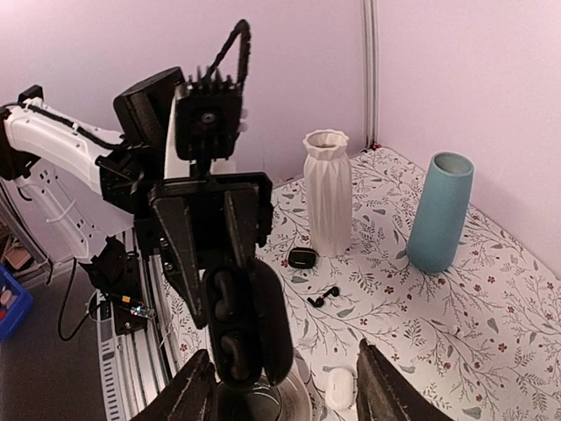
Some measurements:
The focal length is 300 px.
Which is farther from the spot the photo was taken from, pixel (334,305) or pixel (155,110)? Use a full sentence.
When pixel (334,305) and pixel (155,110) are compared by camera distance, the farther is pixel (334,305).
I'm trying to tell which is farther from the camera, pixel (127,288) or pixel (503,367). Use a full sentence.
Of the two, pixel (127,288) and pixel (503,367), the farther is pixel (127,288).
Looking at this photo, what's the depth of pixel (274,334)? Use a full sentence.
In this image, the depth of pixel (274,334) is roughly 12.4 cm.
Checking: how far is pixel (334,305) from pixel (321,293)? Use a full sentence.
The segment joining pixel (334,305) and pixel (321,293) has a length of 3.5 cm.
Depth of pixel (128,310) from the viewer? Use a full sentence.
The distance between the lens and pixel (128,310) is 51.9 cm.
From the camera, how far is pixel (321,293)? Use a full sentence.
From the lens, pixel (321,293) is about 52.0 cm away.
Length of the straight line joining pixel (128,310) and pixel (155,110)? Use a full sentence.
Going straight from pixel (128,310) to pixel (155,110) covers 45.9 cm.
